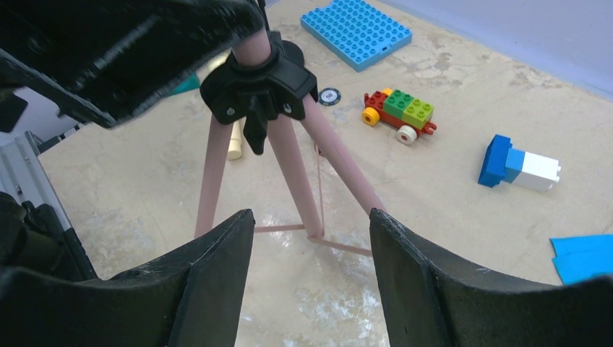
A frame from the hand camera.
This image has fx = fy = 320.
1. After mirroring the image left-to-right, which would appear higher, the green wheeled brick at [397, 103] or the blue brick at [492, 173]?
the green wheeled brick
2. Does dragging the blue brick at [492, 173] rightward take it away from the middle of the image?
yes
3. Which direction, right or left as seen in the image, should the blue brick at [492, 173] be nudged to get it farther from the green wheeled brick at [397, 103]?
right
